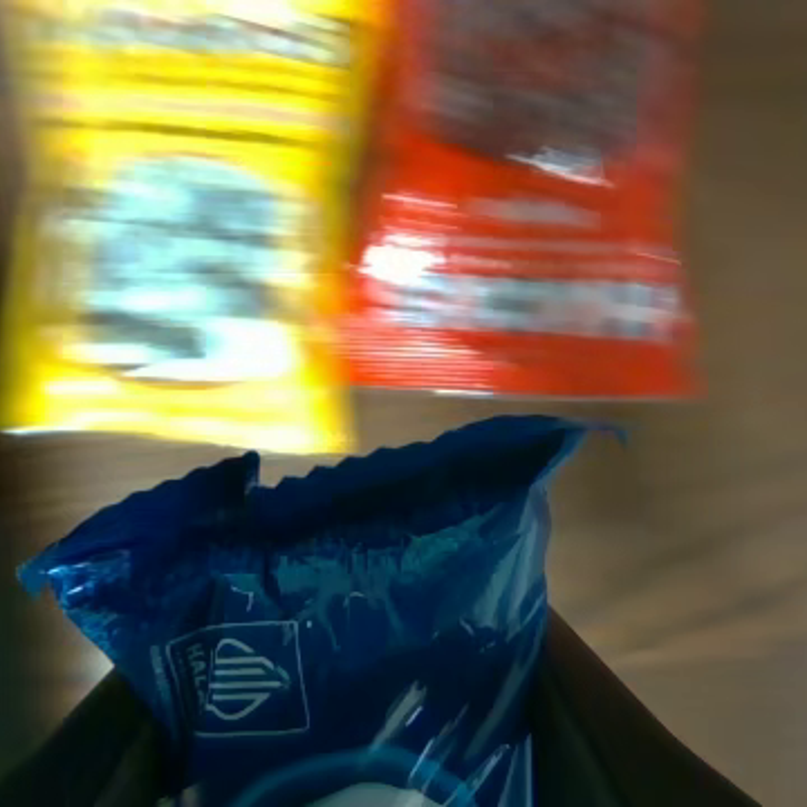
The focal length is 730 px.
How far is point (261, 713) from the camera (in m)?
0.067
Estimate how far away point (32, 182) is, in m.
0.260
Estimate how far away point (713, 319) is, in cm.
24.6
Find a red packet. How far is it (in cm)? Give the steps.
Location: (516, 290)
Edge pixels: (371, 193), (676, 199)
Size in the image = √((676 - 371)² + (199 - 193)²) = 305 px
Physical size ≈ 10.4 cm
Depth = focal length · physical size / size in the image = 730 · 10.4 / 305 = 24.9 cm
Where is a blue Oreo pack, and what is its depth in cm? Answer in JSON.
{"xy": [312, 613], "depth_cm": 6.9}
